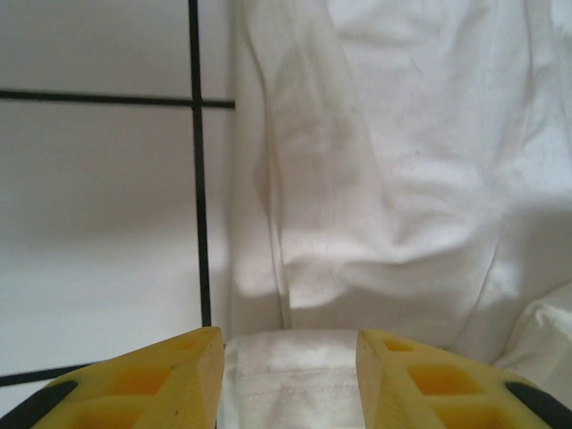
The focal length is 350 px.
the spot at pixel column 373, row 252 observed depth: 162 millimeters.
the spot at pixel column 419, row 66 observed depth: 171 millimeters.
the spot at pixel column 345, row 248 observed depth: 158 millimeters.
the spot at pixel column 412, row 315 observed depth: 166 millimeters.
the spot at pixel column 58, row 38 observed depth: 127 millimeters.
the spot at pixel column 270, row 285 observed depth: 148 millimeters.
